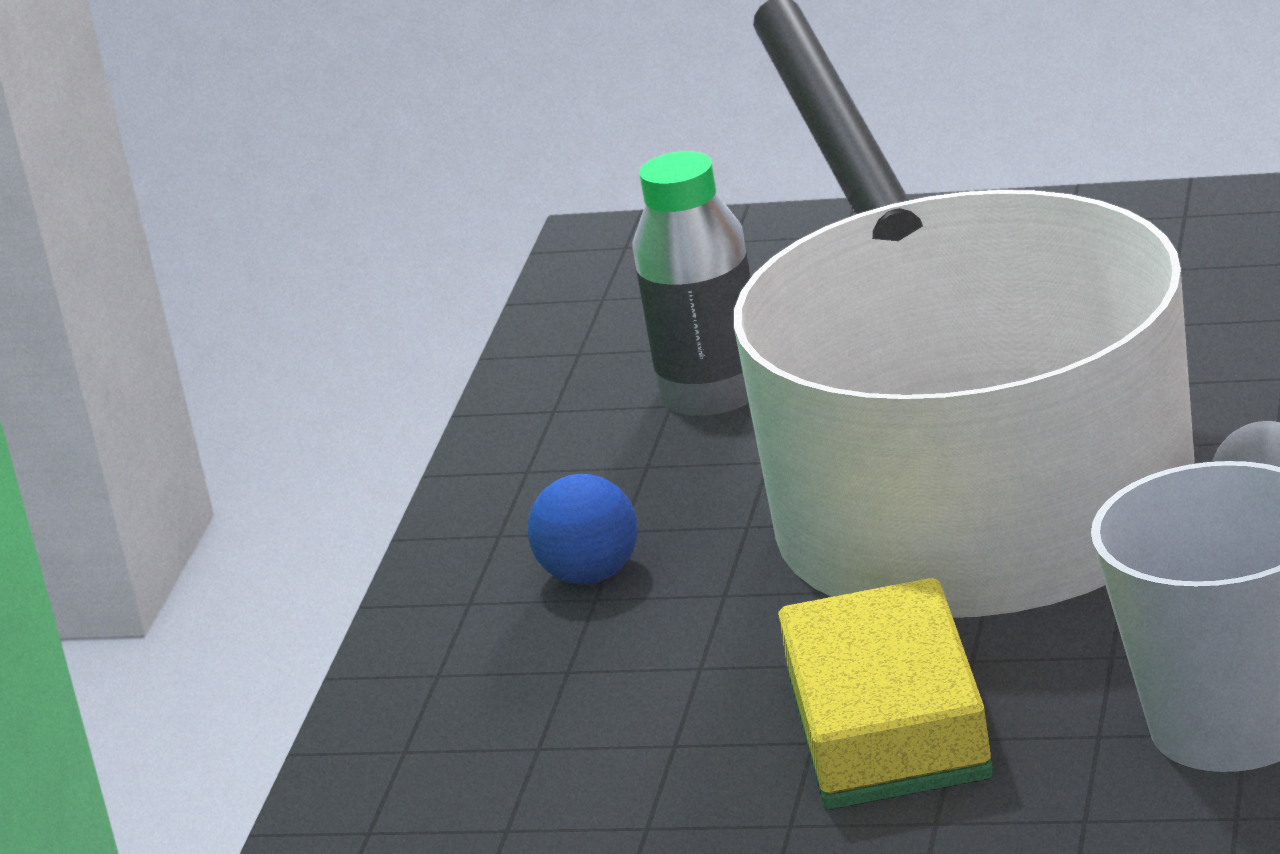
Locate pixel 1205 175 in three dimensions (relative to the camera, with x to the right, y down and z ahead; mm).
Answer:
(517, -230, 3473)

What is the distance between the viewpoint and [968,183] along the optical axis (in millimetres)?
3539

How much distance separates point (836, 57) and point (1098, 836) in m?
2.619

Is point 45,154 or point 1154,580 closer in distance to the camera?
point 1154,580

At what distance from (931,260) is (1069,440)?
6.43 inches

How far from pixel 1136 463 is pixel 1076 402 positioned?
4.4 centimetres

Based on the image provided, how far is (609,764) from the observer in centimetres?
136.6

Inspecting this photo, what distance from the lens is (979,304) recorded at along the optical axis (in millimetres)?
1533

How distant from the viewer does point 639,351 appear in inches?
64.86

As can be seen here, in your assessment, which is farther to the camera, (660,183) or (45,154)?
(45,154)

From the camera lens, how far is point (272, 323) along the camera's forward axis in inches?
138.30

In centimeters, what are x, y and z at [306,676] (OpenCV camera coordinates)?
(-25.9, 19.4, 295.0)

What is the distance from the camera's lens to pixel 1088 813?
50.86 inches

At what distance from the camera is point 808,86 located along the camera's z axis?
159.0 cm

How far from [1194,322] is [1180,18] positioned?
225.7 centimetres

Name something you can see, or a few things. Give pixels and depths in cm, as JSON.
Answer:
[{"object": "ball", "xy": [582, 529], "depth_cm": 145.3}, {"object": "sponge", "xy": [885, 693], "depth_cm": 132.1}]

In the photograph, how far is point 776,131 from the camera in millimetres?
3711

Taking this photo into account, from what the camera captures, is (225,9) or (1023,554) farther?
(225,9)
